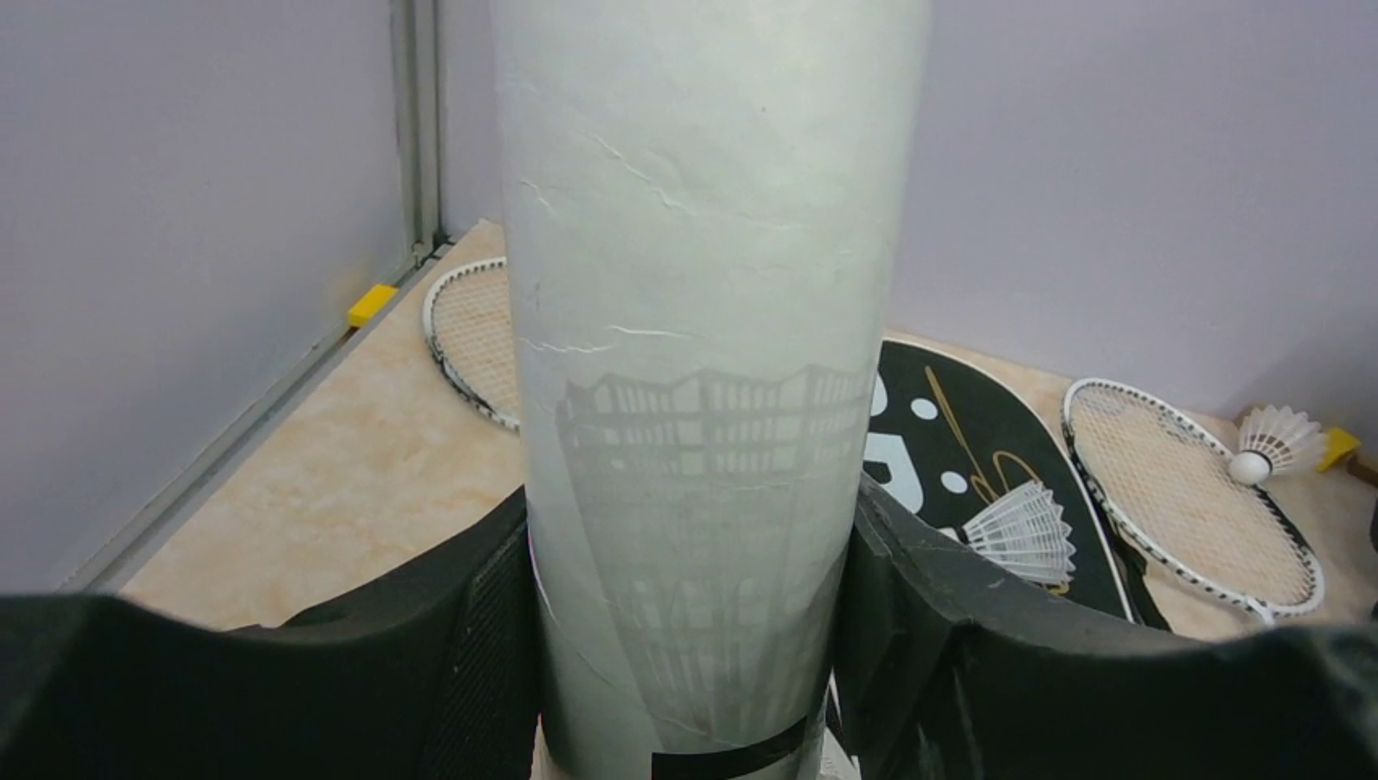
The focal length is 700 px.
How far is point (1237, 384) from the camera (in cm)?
65.8
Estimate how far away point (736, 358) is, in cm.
8.3
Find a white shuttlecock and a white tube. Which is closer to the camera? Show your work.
White shuttlecock: at (1279, 437), depth ~ 58.9 cm
White tube: at (710, 114), depth ~ 7.4 cm
Comparison: 7.4 < 58.9
Closer to the camera: white tube
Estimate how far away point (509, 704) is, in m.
0.098
